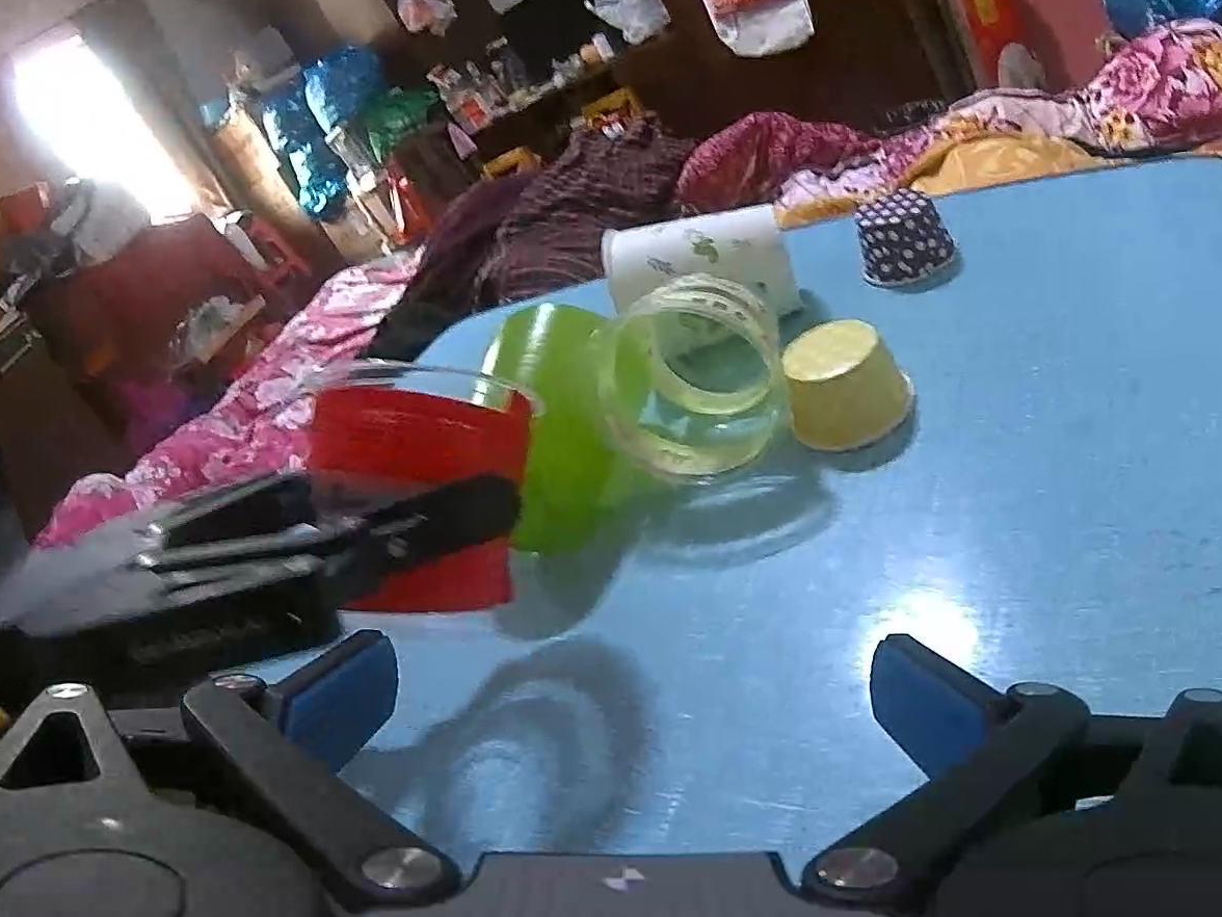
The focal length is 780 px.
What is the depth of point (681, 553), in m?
0.28
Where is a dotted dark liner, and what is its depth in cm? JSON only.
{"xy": [905, 241], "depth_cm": 33.3}
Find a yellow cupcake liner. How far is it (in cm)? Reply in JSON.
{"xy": [846, 387], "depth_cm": 26.4}
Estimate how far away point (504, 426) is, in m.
0.22
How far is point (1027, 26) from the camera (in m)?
2.06
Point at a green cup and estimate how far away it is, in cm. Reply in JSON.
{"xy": [562, 409], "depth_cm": 29.8}
